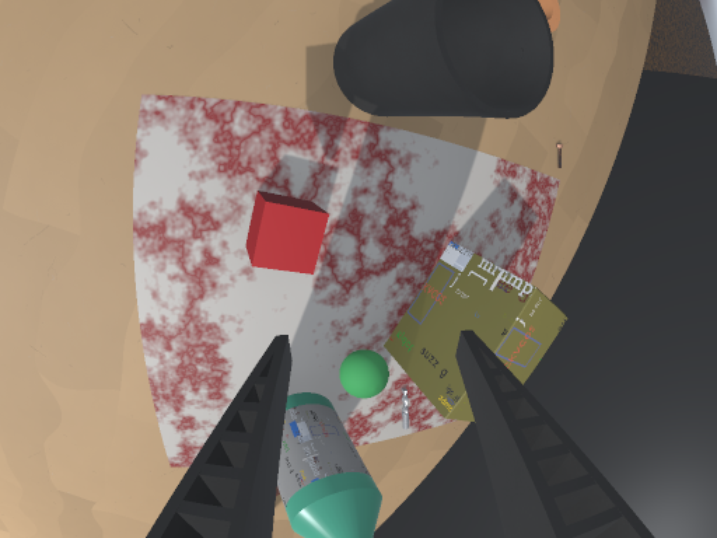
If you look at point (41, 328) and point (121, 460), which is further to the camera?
point (121, 460)

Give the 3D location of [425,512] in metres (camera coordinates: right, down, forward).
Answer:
(0.177, 0.648, 0.748)

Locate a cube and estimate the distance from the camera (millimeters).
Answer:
(286,233), 182 millimeters

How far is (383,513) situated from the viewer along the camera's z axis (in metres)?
0.43

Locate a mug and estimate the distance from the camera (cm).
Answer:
[420,66], 11.8 cm

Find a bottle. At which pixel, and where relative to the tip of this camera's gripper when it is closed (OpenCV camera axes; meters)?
[324, 474], offset (-0.029, 0.107, 0.076)

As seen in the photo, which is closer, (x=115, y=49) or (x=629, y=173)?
(x=115, y=49)

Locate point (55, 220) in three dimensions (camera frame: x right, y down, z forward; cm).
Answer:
(-18.6, -3.0, 15.2)

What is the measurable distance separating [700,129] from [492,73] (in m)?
0.77

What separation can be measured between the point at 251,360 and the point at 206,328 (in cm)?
4.4

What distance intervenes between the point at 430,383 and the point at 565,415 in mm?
555

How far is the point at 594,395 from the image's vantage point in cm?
54.2

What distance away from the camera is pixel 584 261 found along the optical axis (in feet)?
2.15

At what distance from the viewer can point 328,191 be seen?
22.0 cm

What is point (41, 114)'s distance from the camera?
125mm

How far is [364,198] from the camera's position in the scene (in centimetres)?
23.2

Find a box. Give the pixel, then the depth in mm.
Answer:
[475,307], 230 mm

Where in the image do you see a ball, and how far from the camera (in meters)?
(364,373), 0.248 meters

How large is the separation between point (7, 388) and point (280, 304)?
25.3 centimetres

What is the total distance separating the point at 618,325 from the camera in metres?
0.55

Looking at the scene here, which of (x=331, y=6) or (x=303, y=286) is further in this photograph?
(x=303, y=286)

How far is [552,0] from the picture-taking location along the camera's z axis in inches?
8.05
